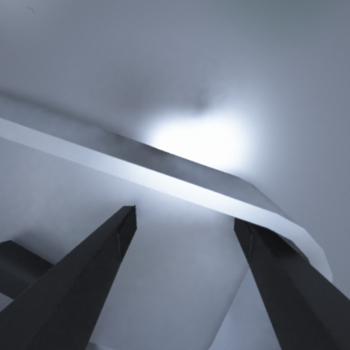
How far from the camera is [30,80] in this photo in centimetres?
13.6

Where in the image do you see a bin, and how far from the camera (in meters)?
[169, 269], 0.152 meters

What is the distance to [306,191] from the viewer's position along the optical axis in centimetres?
13.5

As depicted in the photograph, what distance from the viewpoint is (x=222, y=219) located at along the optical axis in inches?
5.55

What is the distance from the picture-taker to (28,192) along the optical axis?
14.8cm

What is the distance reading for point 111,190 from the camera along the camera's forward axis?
0.14 metres

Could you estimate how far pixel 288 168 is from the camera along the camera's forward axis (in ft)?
0.44

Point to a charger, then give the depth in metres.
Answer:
(11, 268), 0.139 metres

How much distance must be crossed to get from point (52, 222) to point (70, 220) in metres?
0.01

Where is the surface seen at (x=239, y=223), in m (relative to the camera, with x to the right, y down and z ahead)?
(0.039, 0.030, 0.120)

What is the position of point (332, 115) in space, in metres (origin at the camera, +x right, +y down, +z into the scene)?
(0.100, -0.037, 0.124)

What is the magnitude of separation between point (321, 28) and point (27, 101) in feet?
0.61

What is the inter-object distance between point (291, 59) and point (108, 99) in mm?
115

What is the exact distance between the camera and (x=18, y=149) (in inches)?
5.62

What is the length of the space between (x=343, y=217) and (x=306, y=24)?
0.415 feet

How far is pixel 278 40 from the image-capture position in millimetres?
119
